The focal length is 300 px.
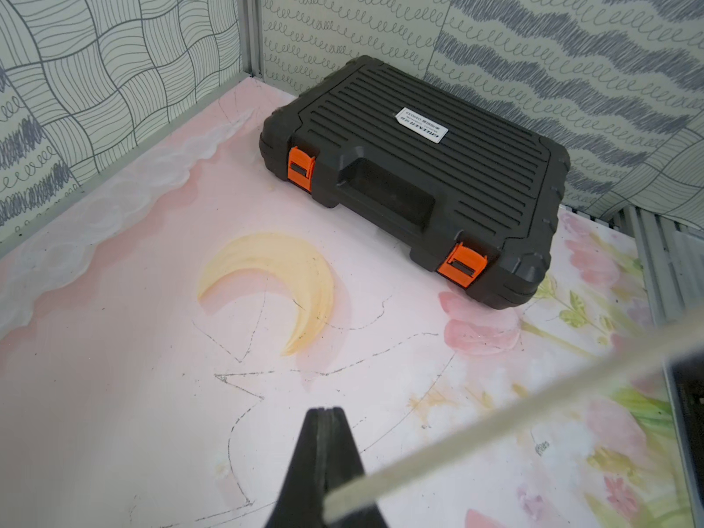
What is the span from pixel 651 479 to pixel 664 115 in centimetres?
43.2

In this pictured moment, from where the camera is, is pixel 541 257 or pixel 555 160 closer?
pixel 541 257

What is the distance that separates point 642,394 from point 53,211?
0.716 meters

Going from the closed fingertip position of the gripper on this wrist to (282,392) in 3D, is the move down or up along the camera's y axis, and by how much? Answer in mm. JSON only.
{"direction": "down", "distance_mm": 65}

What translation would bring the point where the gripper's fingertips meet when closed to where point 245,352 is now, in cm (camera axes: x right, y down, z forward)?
(-9.8, 3.4, 19.2)

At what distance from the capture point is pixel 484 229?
1.092 ft

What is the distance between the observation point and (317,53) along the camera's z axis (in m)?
0.551

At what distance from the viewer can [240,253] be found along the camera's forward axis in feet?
1.129

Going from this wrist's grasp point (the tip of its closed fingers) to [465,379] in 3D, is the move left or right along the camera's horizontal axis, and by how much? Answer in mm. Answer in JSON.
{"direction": "right", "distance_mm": 124}

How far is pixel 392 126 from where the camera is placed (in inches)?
15.99

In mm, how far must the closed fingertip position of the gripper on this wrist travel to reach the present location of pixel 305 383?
203

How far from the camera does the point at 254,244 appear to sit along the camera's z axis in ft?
1.166

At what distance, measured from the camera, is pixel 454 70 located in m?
0.494

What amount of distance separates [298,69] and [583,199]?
22.93 inches

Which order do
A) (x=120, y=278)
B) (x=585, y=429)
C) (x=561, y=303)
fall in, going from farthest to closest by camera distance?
(x=561, y=303) → (x=585, y=429) → (x=120, y=278)

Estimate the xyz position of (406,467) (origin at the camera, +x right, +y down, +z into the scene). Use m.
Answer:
(0.015, 0.054, 0.087)

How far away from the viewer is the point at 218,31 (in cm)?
48.6

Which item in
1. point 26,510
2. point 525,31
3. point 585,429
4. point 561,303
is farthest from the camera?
point 525,31

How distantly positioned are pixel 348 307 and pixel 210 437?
0.572ft

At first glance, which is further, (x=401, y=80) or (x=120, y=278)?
(x=401, y=80)

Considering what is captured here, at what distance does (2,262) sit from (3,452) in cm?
18.3

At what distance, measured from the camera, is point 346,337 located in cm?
31.9

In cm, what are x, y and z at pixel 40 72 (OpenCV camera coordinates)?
(-32.7, -18.8, 27.6)

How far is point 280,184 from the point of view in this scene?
41.5 cm

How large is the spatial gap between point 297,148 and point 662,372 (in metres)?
0.493

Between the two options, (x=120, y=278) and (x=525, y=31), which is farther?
(x=525, y=31)

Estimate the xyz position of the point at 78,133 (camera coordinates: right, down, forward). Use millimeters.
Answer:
(-342, -152, 336)
